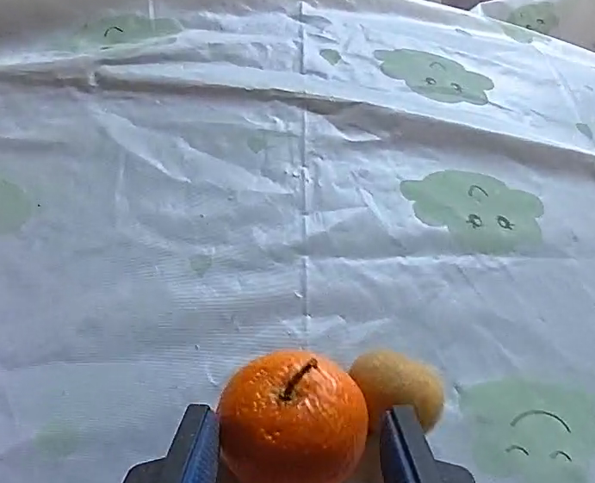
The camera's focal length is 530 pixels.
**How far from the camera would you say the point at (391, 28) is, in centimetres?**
28.7 cm

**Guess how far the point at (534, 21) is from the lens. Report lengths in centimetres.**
45.0 cm

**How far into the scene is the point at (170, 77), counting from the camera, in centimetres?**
22.5 cm

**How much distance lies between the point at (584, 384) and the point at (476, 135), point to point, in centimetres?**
12.6 cm

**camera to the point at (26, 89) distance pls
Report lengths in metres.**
0.208 m

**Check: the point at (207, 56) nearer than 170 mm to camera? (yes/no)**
no

